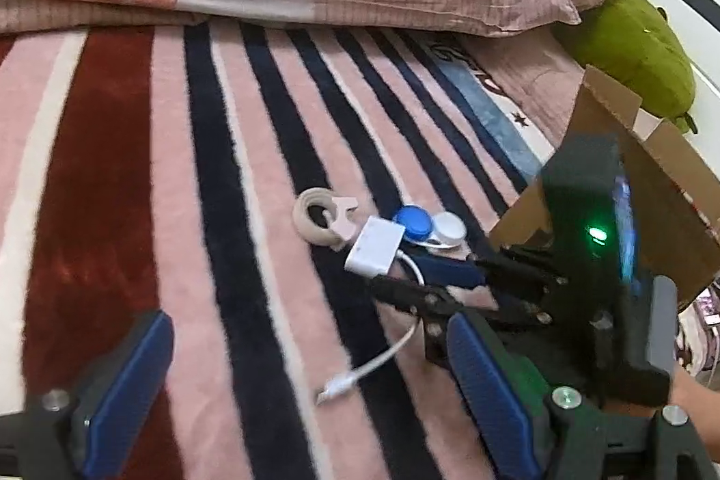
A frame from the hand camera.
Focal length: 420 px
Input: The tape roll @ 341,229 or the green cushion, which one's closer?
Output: The tape roll.
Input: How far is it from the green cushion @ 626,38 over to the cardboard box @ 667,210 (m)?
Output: 0.628 meters.
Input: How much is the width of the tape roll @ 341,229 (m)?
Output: 0.041 meters.
